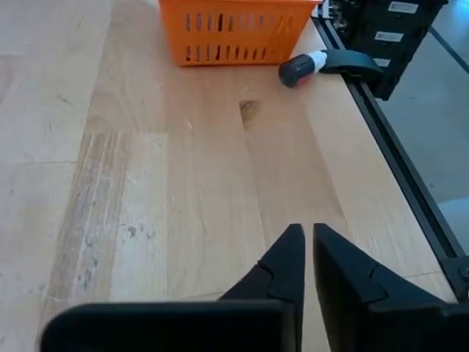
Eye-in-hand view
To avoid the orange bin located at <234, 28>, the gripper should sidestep right.
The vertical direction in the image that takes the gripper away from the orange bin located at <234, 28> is down.
